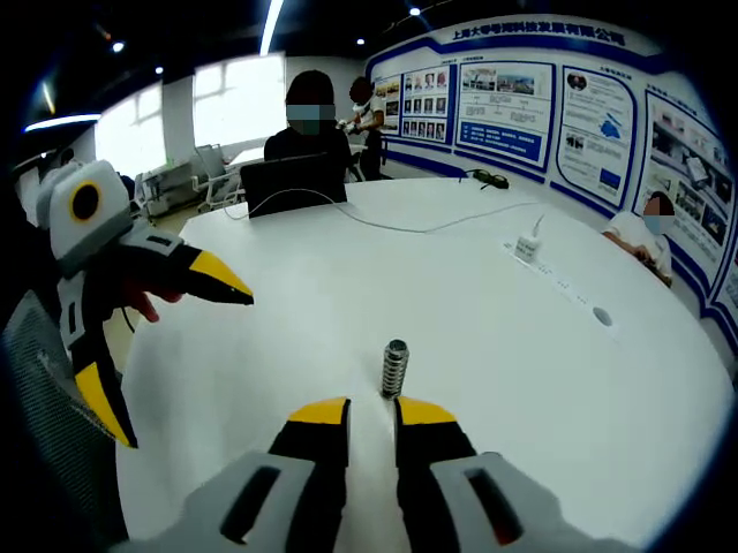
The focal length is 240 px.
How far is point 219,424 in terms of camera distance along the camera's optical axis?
137mm

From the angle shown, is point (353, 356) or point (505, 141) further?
point (505, 141)

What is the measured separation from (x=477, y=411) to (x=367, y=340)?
0.380ft

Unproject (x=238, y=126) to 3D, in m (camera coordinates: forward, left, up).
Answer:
(3.064, 2.340, 2.759)

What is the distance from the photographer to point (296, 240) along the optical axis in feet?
1.240

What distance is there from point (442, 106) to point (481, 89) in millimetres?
668

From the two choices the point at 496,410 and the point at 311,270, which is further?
the point at 311,270

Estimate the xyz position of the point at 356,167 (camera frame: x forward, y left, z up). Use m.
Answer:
(2.130, 0.153, 1.122)

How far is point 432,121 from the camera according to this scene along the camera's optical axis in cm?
253.6

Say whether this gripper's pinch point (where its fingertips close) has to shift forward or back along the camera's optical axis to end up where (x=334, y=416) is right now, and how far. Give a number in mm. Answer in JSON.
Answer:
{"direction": "back", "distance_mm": 42}

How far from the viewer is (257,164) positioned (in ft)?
1.290

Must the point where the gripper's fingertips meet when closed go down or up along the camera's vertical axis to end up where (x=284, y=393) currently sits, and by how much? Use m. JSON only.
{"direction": "down", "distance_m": 0.024}

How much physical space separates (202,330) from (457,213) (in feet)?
1.684

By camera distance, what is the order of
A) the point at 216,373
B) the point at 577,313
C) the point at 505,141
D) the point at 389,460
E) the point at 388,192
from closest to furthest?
the point at 389,460
the point at 216,373
the point at 577,313
the point at 388,192
the point at 505,141

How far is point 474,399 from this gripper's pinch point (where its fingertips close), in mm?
91

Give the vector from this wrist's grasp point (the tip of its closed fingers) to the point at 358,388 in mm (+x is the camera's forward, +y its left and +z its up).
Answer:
(51, 16, -19)

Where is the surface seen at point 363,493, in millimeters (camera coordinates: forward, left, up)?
(110, 6, -131)

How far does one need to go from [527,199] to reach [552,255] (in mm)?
467

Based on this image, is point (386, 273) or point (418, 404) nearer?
point (418, 404)

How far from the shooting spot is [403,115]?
3.009 metres

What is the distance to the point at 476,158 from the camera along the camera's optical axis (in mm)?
2193

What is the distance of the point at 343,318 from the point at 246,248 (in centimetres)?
23.5

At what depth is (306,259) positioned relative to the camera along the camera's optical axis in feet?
1.073

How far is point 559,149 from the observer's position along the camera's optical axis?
131.0 cm

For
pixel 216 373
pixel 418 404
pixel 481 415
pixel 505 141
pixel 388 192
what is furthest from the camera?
pixel 505 141

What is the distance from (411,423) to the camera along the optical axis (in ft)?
0.292

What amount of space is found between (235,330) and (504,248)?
416 mm
